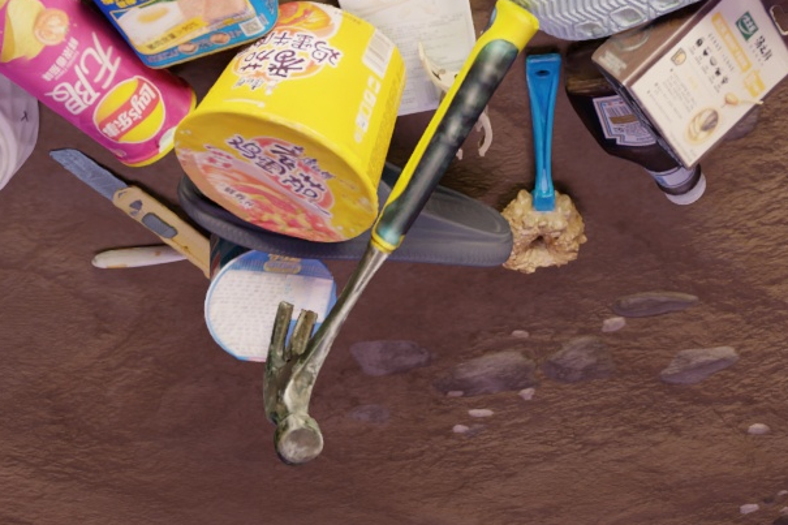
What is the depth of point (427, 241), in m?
0.862
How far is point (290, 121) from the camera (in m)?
0.734
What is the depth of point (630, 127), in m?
0.896
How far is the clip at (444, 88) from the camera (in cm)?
83.4
